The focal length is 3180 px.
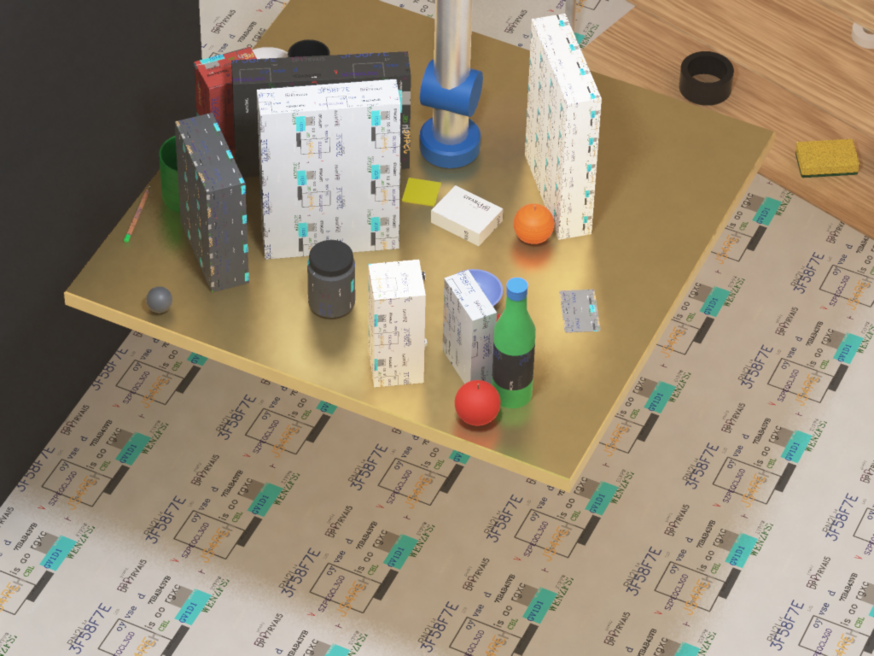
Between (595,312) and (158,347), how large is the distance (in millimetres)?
1150

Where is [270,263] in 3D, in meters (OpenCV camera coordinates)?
(-0.253, -0.098, 4.847)

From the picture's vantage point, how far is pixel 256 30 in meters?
6.243

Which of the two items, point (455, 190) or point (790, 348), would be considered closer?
point (455, 190)

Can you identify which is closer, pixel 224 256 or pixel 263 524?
pixel 224 256

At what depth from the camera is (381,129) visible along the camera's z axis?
15.358 feet

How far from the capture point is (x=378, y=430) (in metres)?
5.544

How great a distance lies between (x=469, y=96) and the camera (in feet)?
16.027

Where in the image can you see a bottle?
[514,348]

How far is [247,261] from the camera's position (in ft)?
15.691

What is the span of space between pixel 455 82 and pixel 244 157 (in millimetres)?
351

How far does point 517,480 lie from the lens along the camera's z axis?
5.472 meters

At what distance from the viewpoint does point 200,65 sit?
493.3 cm

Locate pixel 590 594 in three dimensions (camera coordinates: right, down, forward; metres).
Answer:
(0.256, 0.445, 5.306)

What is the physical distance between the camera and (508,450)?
460.0 centimetres

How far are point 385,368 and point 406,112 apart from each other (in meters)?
0.465

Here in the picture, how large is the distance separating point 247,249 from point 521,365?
1.556ft

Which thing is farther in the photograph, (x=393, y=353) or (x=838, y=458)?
(x=838, y=458)
